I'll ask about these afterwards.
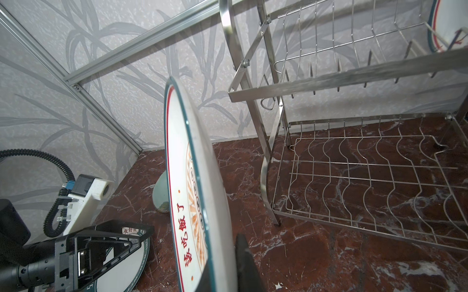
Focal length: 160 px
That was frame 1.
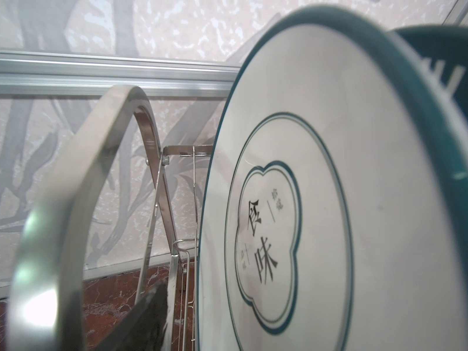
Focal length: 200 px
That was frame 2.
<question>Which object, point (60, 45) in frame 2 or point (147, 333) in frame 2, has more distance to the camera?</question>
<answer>point (60, 45) in frame 2</answer>
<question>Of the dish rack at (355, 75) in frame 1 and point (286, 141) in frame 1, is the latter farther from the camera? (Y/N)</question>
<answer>Y</answer>
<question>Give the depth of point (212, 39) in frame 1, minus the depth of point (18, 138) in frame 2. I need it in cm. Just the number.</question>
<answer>20.0</answer>
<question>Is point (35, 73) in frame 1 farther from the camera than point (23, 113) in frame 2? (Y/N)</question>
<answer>Y</answer>
